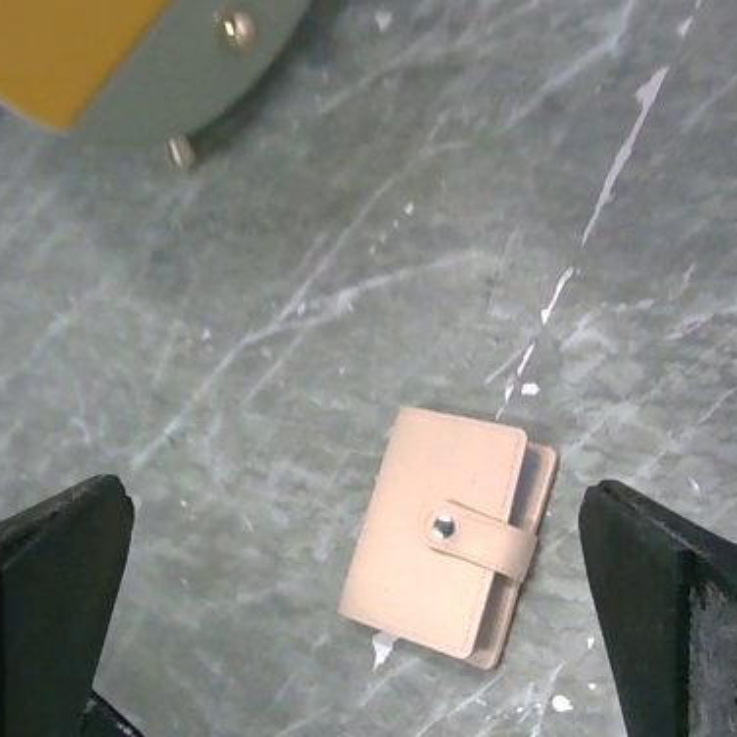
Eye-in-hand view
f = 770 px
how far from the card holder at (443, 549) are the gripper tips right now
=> Approx. 20.7 centimetres
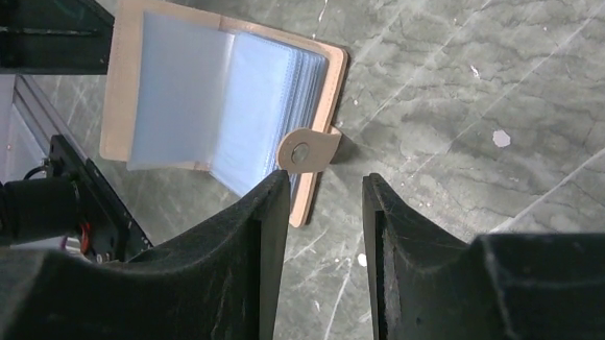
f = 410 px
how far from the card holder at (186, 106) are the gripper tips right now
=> Approx. 14.3 centimetres
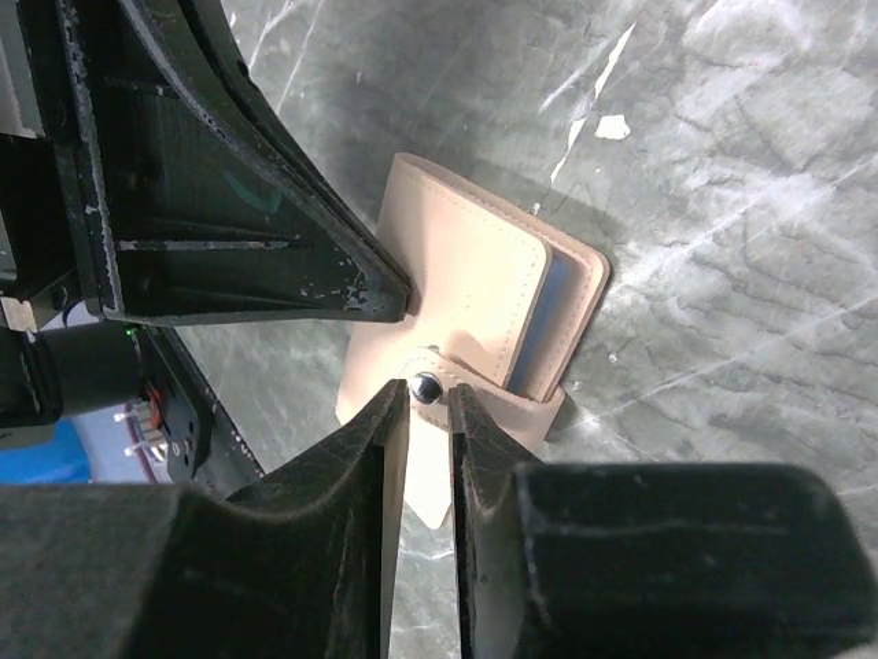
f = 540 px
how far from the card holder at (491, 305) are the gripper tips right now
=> Approx. 2.7 centimetres
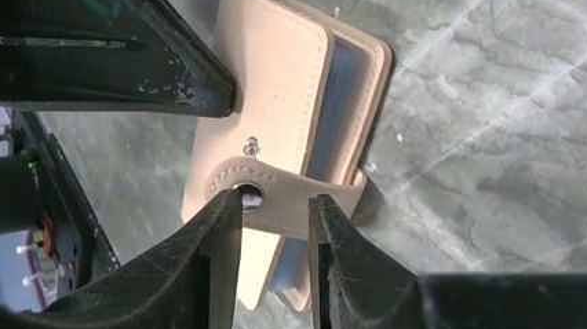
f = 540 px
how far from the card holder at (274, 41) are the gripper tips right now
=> Approx. 5.4 centimetres
